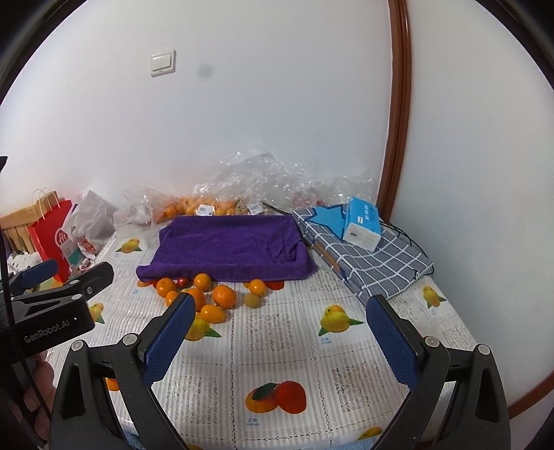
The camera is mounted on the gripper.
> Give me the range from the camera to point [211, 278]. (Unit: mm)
Approx. 412 mm
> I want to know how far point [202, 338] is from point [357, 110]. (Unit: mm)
Approx. 782 mm
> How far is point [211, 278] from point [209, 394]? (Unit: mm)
Approx. 234 mm
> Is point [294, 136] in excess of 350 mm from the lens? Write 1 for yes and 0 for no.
1
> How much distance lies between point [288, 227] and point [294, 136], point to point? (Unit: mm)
Approx. 320 mm
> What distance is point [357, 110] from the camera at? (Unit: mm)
Approx. 612 mm
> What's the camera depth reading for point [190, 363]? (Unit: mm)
Approx. 263 mm
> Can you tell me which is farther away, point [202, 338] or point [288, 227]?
Point [288, 227]
